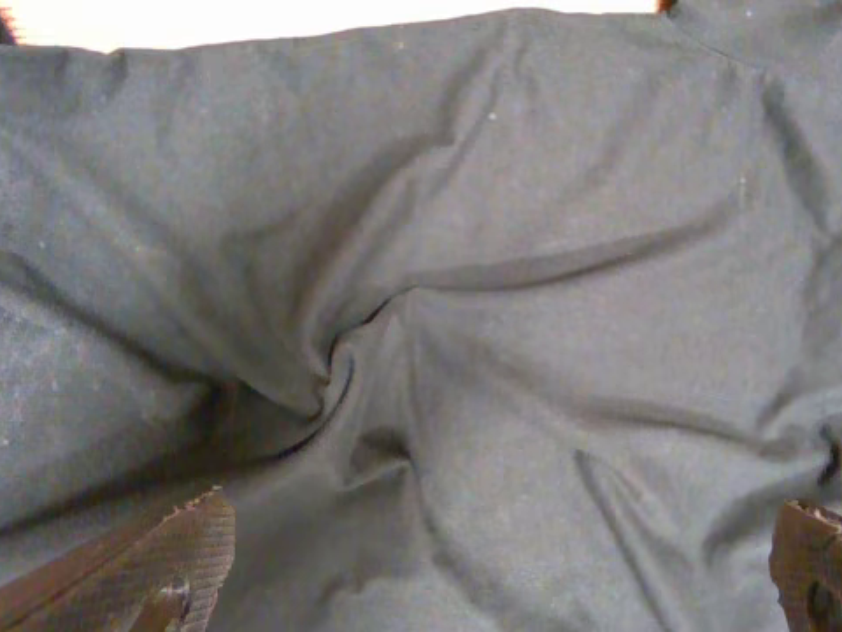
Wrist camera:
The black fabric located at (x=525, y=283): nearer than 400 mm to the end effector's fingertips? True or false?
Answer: true
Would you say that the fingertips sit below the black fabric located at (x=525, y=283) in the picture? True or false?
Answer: true
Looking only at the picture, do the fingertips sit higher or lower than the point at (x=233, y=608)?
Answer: higher
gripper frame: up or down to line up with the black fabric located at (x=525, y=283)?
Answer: down
